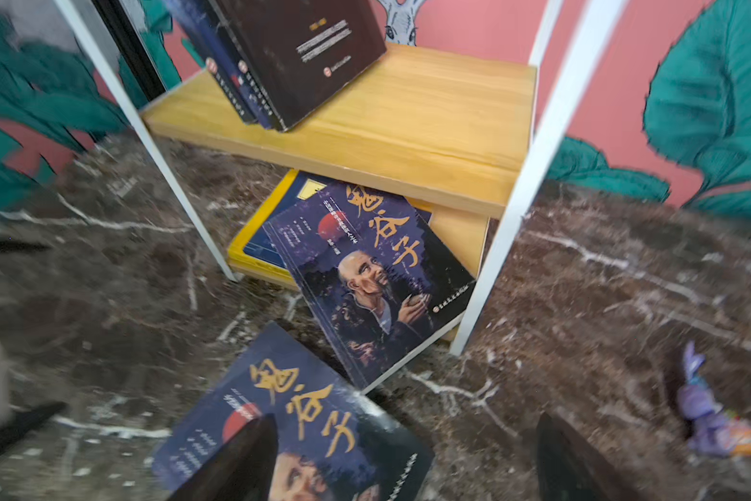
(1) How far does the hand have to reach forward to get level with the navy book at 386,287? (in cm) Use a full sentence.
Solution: In the gripper's forward direction, the gap from the tips to the navy book at 386,287 measures 21.0 centimetres.
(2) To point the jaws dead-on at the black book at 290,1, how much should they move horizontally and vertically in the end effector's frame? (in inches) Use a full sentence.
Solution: The sideways and vertical offset from the gripper's axis to the black book at 290,1 is 3.2 inches left and 5.2 inches up.
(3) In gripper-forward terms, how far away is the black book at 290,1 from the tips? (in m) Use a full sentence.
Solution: Measured along the approach axis, the fingertips are short of the black book at 290,1 by 0.215 metres.
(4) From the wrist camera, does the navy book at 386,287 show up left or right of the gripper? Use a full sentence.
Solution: The navy book at 386,287 is positioned to the gripper's left.
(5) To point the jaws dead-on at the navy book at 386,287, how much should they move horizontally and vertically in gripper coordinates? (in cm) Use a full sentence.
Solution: In the tool frame, pointing the fingers straight at the navy book at 386,287 calls for a shift of 1.9 centimetres left and 8.9 centimetres down.
